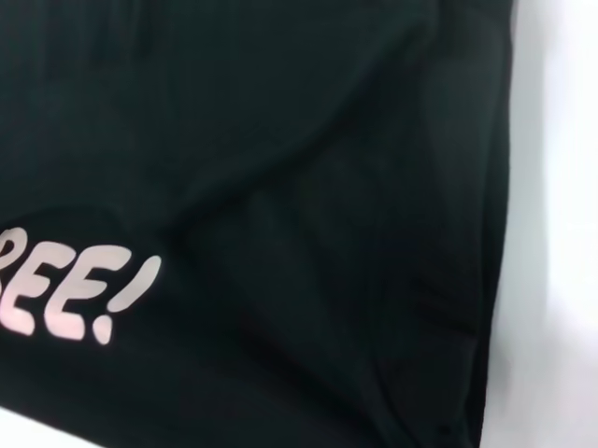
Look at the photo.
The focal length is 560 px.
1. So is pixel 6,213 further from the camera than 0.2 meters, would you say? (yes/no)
Yes.
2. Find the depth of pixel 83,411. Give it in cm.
30.6
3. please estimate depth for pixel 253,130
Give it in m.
0.323
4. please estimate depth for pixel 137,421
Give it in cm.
29.3
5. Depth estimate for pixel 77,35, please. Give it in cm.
37.8
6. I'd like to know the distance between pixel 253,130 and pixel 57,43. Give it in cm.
16.6
